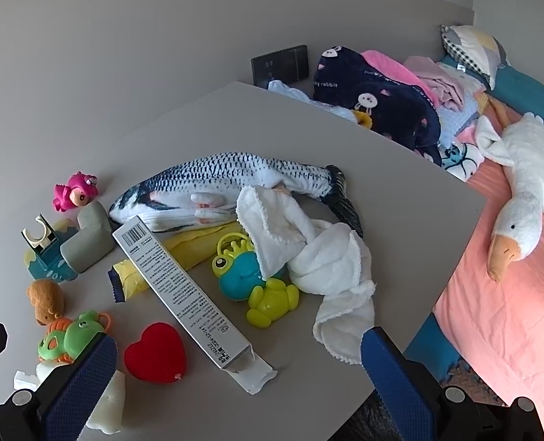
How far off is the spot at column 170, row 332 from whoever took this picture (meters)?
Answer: It's 0.197 meters away.
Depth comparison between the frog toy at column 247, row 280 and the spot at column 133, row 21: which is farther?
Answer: The spot at column 133, row 21.
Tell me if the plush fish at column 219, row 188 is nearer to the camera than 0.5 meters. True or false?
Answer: true
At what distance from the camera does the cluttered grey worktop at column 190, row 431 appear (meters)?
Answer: It's 0.163 meters away.
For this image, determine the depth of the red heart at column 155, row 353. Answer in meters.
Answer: Looks like 0.184 meters.
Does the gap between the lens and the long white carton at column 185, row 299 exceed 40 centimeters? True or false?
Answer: false
